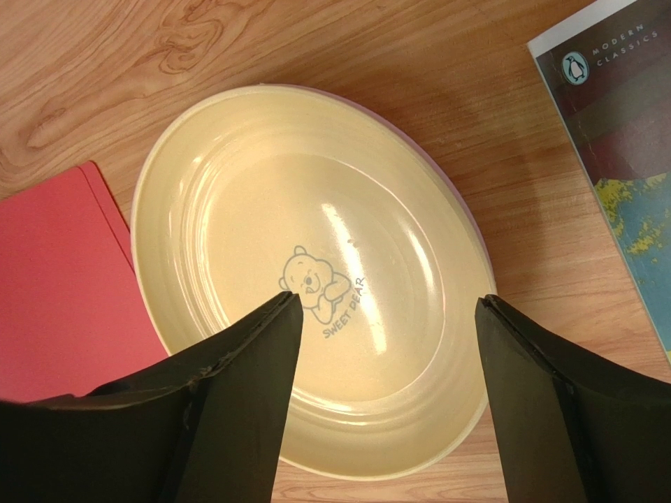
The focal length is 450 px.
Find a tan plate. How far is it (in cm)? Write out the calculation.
Position in the image: (295, 200)
Opposite edges: (167, 130), (476, 421)
Size in the image = √((476 − 167)² + (421 − 130)²) = 424 px
True size ≈ 18.8 cm
Distance from the camera = focal length × true size ÷ size in the image = 450 × 18.8 ÷ 424 = 20.0 cm
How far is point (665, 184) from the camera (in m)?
0.156
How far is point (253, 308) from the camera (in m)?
0.253
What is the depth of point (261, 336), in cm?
10.9
